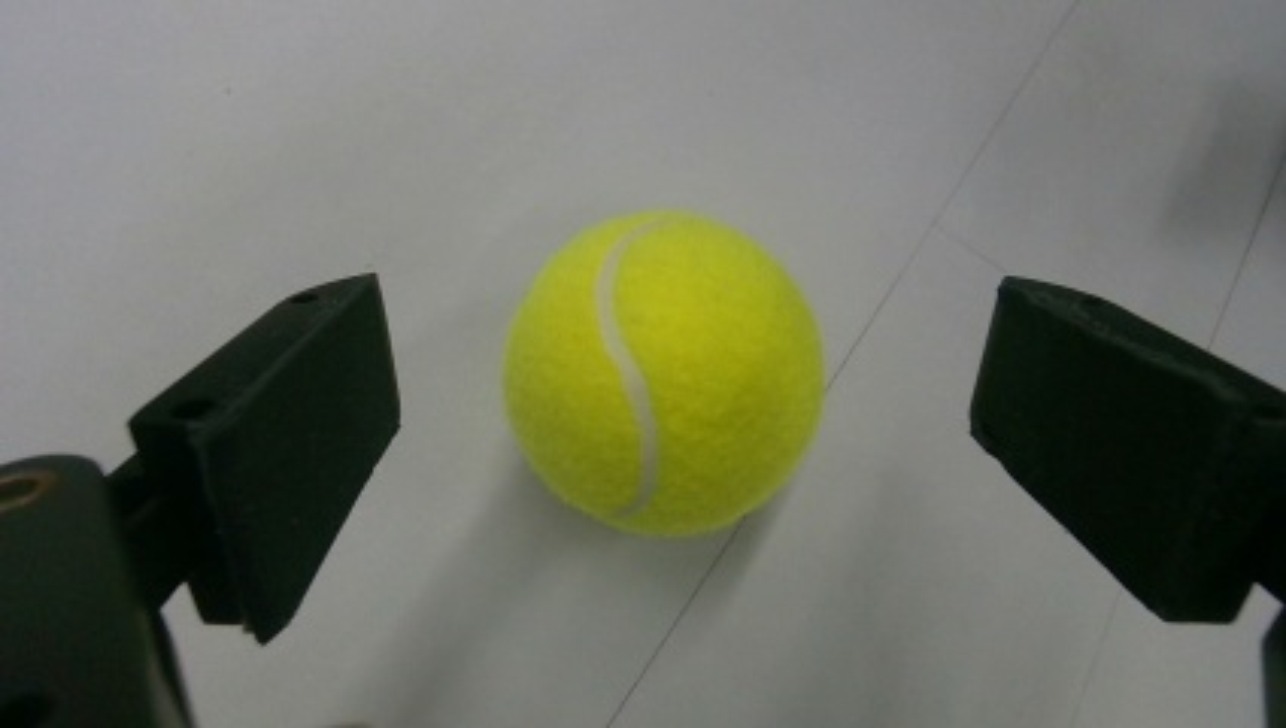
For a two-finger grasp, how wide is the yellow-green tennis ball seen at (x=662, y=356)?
0.058 m
